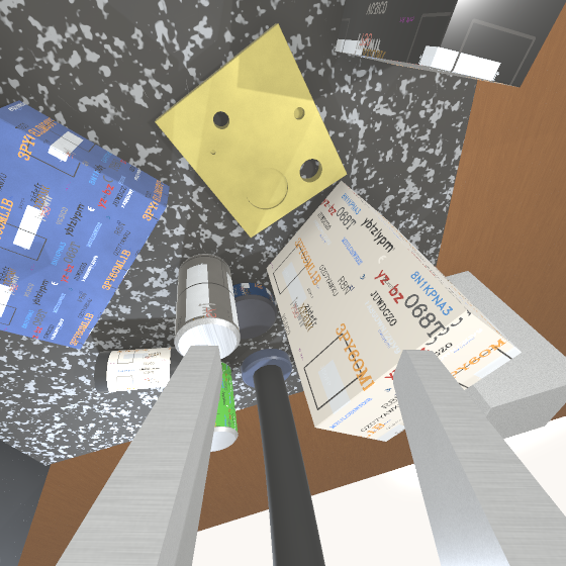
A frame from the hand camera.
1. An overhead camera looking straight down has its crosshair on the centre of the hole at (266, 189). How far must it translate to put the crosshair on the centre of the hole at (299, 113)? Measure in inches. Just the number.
3
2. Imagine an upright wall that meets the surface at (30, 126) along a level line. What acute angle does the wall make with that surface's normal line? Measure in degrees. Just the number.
90
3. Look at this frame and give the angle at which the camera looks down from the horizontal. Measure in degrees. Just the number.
49
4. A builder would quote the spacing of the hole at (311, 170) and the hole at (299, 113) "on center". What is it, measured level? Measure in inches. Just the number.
2
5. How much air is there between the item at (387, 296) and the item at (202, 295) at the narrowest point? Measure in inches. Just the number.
2
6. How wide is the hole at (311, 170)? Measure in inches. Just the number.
1
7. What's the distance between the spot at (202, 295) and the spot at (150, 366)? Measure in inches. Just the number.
7
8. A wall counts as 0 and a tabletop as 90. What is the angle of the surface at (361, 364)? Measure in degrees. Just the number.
0
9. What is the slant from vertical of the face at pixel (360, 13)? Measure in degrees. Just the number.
0
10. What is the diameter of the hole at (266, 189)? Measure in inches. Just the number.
2
